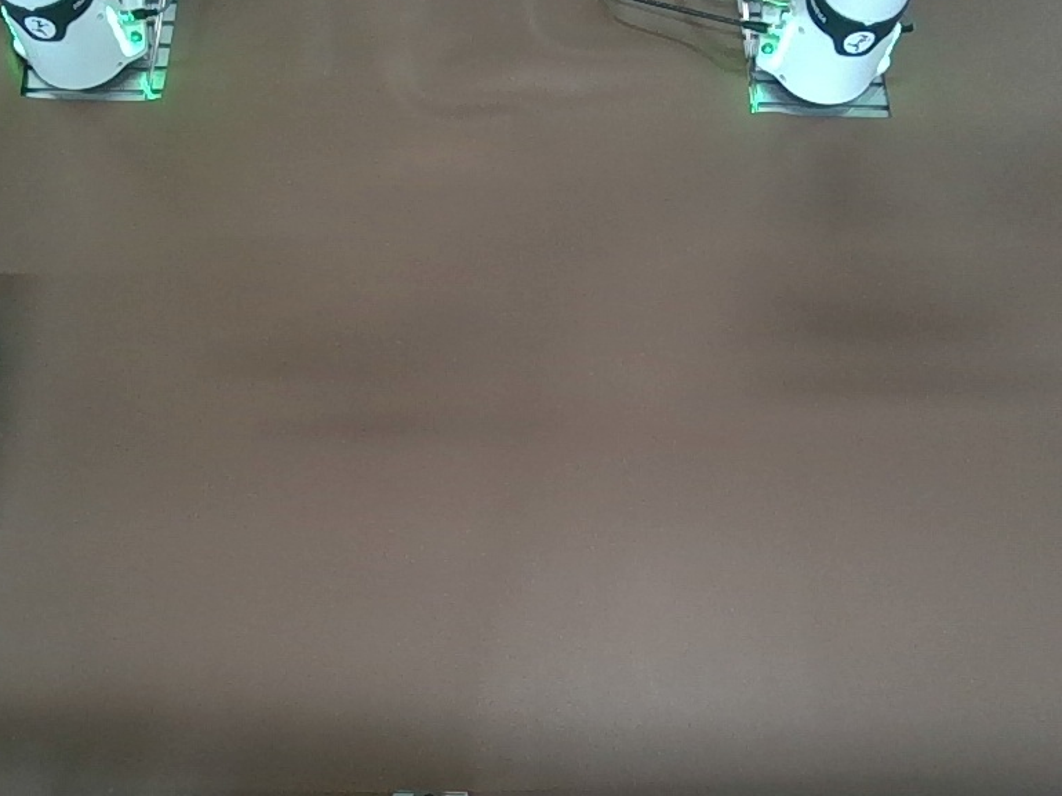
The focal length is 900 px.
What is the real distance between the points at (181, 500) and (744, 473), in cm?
67.3
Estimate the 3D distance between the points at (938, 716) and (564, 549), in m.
0.445
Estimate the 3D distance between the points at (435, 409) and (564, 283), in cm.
23.8
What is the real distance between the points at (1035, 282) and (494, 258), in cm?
70.0
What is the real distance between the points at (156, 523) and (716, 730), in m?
0.677
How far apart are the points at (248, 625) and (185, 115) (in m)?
0.698
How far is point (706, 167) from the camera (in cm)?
121.2
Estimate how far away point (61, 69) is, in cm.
122.8
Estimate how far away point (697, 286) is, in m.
1.159
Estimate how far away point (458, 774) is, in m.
0.974
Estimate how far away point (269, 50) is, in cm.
127.4
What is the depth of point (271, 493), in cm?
107.2
